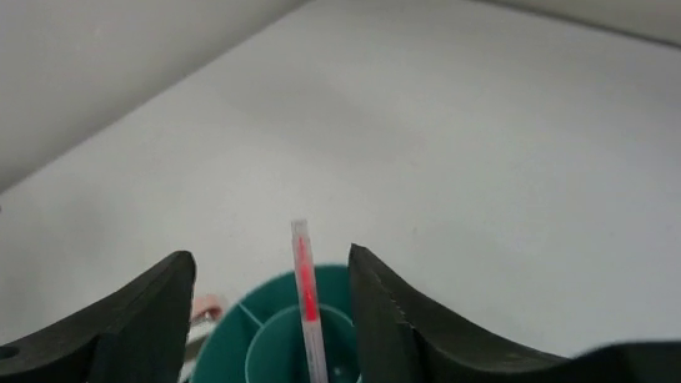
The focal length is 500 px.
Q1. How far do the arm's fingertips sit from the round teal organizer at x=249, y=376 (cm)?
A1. about 12.1 cm

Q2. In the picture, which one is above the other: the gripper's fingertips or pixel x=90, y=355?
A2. the gripper's fingertips

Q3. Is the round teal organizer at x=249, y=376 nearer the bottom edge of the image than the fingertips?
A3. yes

